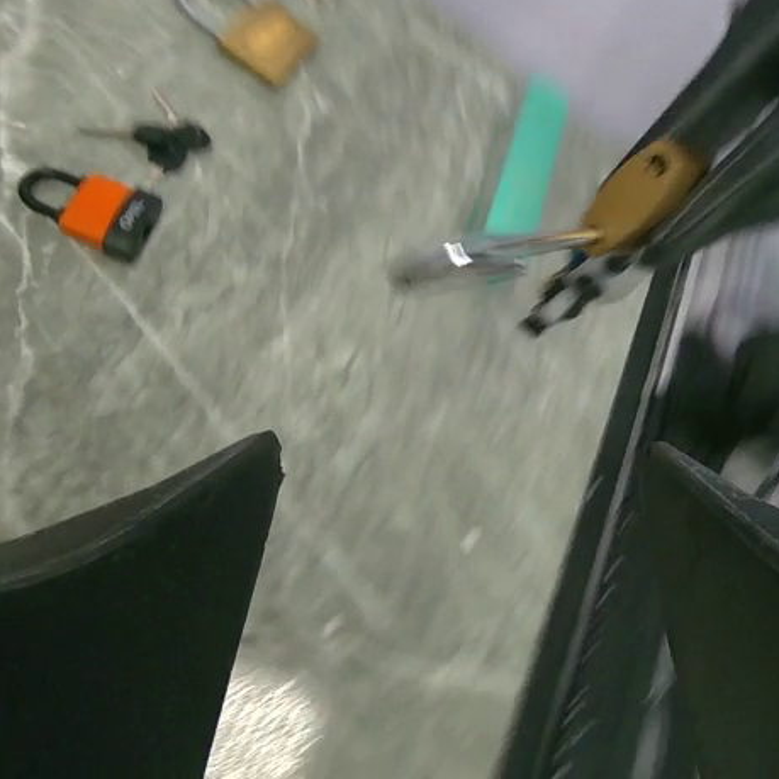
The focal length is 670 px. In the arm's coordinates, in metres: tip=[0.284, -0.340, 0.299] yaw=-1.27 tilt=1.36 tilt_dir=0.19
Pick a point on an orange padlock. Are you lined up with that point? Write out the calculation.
Orange padlock: pixel (107, 214)
Where the gripper would land if lowered straight down: (245, 597)
Gap right in the picture ≈ -0.118 m
Gap up in the picture ≈ 0.204 m
Picture right, in the arm's axes = (cos(yaw), sin(yaw)) = (cos(-1.27), sin(-1.27)) = (0.296, -0.955)
Picture up, in the arm's axes = (-sin(yaw), cos(yaw)) = (0.955, 0.296)
Move = gap right × picture right + gap up × picture up = -0.118 × (0.296, -0.955) + 0.204 × (0.955, 0.296) = (0.160, 0.173) m
New position = tip + move = (0.284, -0.340) + (0.160, 0.173) = (0.444, -0.167) m
Distance to move = √(0.160² + 0.173²) = 0.236 m
Lined up (within 0.02 m)? 0.236 ≥ 0.02, so no
